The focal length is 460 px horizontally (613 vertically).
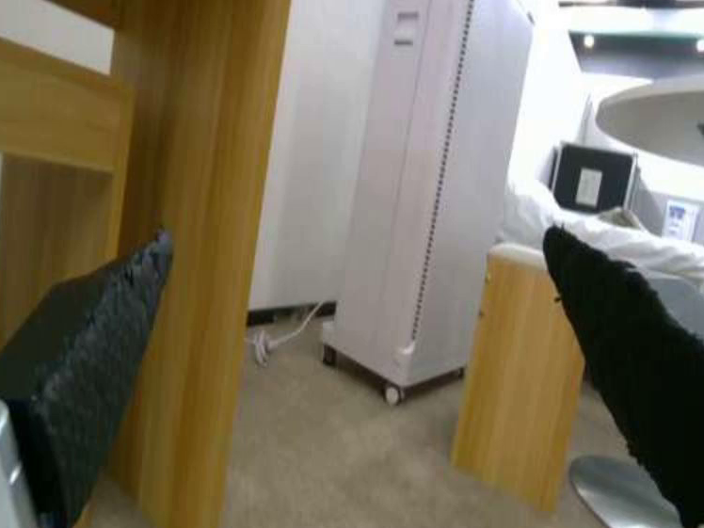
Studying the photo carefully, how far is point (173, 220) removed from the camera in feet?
2.148

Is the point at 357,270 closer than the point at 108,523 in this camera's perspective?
No

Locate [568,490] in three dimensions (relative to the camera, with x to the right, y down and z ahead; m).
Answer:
(0.520, 0.410, 1.134)

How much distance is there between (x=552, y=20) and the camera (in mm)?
3937

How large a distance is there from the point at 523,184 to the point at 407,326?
4.213 feet

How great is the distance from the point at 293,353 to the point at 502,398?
2.235 ft

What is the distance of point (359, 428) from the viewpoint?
113.4 centimetres

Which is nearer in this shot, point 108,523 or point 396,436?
point 108,523

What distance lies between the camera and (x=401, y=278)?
1.297m

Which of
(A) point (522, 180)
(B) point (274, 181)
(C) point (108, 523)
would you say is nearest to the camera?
(C) point (108, 523)

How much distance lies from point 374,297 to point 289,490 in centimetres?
58.6

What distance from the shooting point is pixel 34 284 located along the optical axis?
69.0 centimetres

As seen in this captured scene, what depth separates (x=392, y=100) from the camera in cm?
131.8

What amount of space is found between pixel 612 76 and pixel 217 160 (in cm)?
648.9

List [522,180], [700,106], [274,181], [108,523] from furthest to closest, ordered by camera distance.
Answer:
1. [522,180]
2. [274,181]
3. [700,106]
4. [108,523]

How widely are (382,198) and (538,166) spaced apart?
3582mm

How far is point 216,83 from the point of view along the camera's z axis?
0.603 metres

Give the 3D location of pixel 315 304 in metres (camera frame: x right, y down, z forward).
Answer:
(-0.154, 0.126, 1.886)

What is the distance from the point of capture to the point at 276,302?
1689 mm

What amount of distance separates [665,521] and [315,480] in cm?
82.8

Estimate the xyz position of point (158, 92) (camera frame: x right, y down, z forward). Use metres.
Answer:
(-0.297, -0.197, 0.674)

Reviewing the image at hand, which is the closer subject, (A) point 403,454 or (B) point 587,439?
(A) point 403,454

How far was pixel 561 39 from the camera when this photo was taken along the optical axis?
428.8 centimetres
